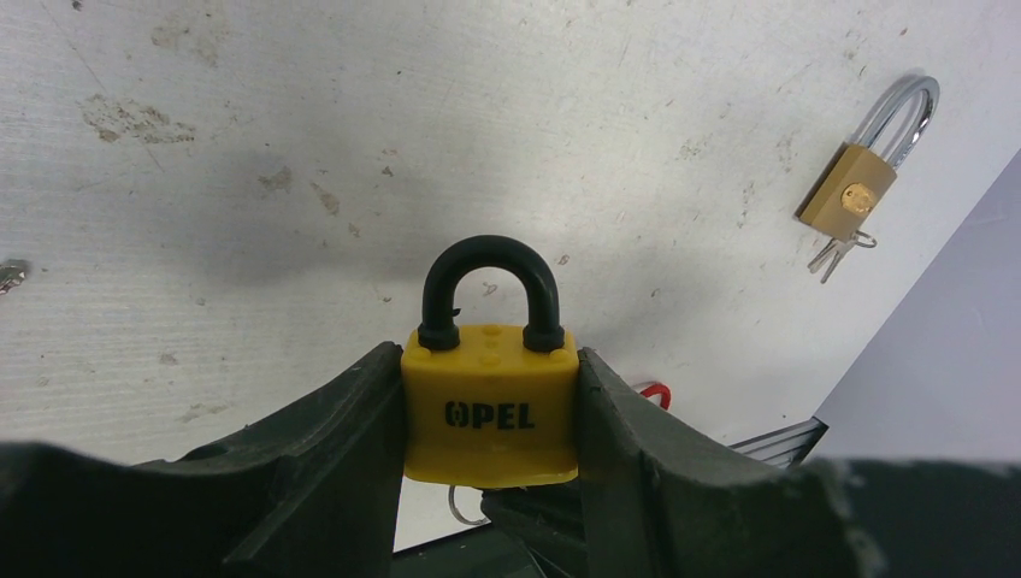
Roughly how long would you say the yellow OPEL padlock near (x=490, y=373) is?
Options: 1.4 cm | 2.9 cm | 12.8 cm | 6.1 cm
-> 6.1 cm
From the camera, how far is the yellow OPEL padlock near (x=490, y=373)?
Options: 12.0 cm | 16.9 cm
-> 12.0 cm
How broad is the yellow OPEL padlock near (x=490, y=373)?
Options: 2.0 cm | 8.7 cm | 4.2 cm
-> 4.2 cm
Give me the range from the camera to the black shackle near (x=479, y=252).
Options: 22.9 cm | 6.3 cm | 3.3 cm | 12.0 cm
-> 12.0 cm
